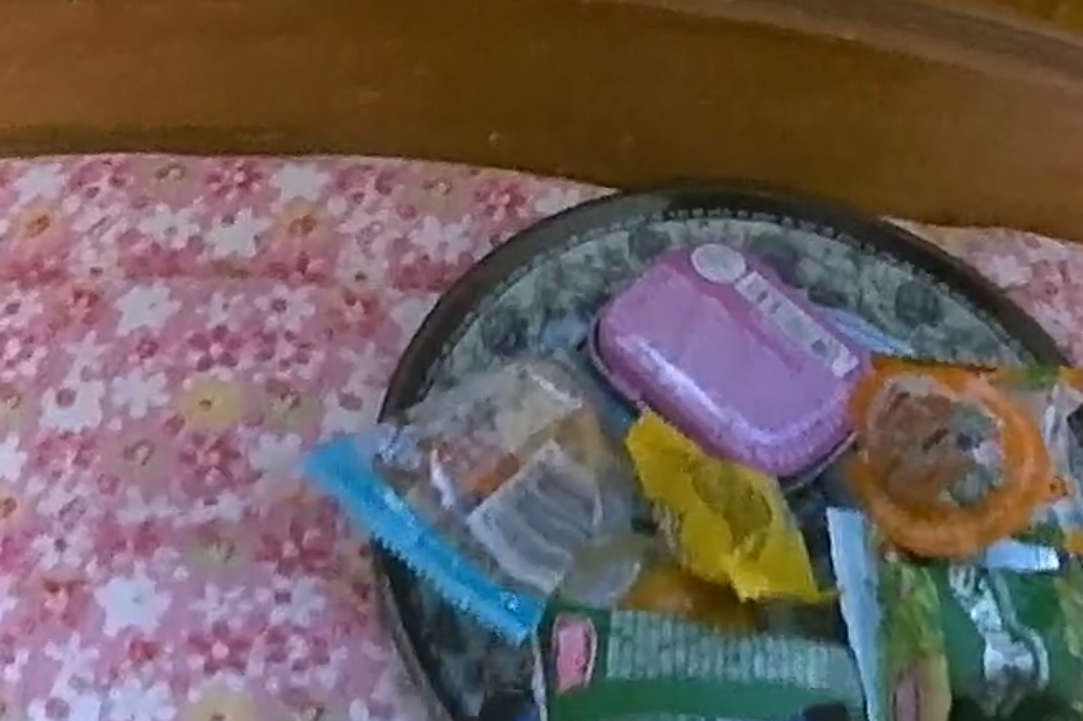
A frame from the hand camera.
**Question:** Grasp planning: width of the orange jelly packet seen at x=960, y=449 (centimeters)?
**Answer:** 4.2 centimeters

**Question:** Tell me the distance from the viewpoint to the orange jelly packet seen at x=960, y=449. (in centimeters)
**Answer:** 19.0 centimeters

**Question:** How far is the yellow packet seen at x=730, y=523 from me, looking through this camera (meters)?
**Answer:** 0.176 meters

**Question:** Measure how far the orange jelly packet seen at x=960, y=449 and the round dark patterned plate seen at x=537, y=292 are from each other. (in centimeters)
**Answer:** 9.9 centimeters

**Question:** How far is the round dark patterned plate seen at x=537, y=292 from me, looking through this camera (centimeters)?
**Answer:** 22.5 centimeters

